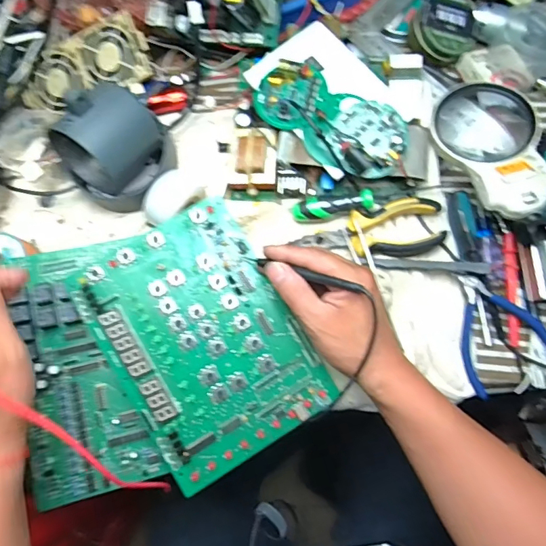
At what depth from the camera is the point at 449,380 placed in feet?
1.331

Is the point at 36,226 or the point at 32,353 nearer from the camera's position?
the point at 32,353

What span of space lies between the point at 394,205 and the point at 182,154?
232 millimetres

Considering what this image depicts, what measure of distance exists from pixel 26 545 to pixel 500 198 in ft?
1.485

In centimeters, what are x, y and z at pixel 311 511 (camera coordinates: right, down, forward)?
(9.3, 56.9, 108.8)

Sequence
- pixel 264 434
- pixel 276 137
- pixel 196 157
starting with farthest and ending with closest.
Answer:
pixel 196 157, pixel 276 137, pixel 264 434

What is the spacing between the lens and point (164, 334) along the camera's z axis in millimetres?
407

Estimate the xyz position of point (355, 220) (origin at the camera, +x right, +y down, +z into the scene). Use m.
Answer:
(0.079, -0.050, 0.433)

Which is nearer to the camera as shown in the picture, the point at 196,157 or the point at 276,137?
the point at 276,137

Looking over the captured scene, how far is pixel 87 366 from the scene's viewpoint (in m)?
0.423

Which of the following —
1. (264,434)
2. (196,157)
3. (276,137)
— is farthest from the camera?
(196,157)

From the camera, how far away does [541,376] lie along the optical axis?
1.378 feet

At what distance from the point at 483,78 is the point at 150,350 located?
42.5 cm

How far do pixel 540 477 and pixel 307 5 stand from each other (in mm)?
488

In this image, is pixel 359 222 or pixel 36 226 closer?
pixel 359 222

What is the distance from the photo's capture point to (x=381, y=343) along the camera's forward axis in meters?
0.374

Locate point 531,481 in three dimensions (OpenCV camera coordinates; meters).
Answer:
(0.196, 0.158, 0.345)

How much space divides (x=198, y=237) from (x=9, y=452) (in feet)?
0.718

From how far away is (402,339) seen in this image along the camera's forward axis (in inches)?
16.62

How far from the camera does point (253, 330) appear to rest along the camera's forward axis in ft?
1.352

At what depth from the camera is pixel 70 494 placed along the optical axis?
39.8cm

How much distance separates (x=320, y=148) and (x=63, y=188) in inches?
11.32

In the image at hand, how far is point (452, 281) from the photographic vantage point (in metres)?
0.431
